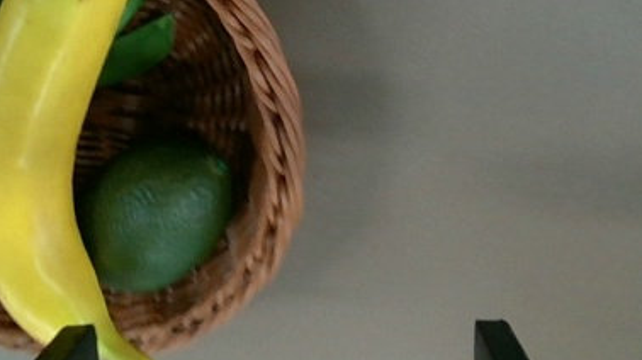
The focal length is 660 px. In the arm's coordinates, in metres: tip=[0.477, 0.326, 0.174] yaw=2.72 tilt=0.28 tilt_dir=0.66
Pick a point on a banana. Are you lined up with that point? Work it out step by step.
Banana: pixel (36, 146)
Going straight down, the gripper lands at: (350, 92)
Offset right in the image ≈ -0.107 m
Offset up in the image ≈ 0.012 m (measured in the arm's xy plane; from this camera angle, the point appears below the landing spot)
Image right, in the arm's axes = (cos(yaw), sin(yaw)) = (cos(2.72), sin(2.72)) = (-0.912, 0.409)
Image up, in the arm's axes = (-sin(yaw), cos(yaw)) = (-0.409, -0.912)
Move = offset right × image right + offset up × image up = -0.107 × (-0.912, 0.409) + 0.012 × (-0.409, -0.912) = (0.093, -0.055) m
New position = tip + move = (0.477, 0.326) + (0.093, -0.055) = (0.570, 0.271) m
Length of the move = √(0.093² + (-0.055)²) = 0.108 m
Lined up (within 0.02 m)? 0.108 ≥ 0.02, so no
